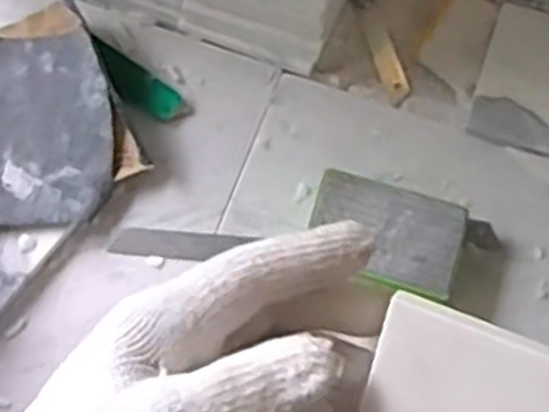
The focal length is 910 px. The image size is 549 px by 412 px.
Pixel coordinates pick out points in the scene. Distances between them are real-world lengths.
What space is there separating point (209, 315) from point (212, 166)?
30.6cm

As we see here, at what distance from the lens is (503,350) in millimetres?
295

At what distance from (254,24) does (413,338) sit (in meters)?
0.354

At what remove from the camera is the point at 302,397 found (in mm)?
301

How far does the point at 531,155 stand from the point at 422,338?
13.13 inches

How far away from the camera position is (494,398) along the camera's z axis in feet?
0.975

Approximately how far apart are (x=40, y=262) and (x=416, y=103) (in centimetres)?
27.8

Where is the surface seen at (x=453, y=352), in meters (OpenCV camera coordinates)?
(0.058, 0.047, 0.301)

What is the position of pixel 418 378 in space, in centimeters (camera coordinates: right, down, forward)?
(4.8, 5.7, 30.7)

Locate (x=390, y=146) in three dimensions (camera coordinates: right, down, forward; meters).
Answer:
(0.078, -0.040, 0.613)

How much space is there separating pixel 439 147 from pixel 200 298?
1.096 ft

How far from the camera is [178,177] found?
0.610 meters

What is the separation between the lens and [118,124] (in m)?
0.609

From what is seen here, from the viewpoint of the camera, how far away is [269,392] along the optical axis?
0.300m

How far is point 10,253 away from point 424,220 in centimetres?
26.5

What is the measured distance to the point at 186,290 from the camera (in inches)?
12.43

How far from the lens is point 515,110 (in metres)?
0.606

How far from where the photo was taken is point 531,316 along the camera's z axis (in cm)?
57.9
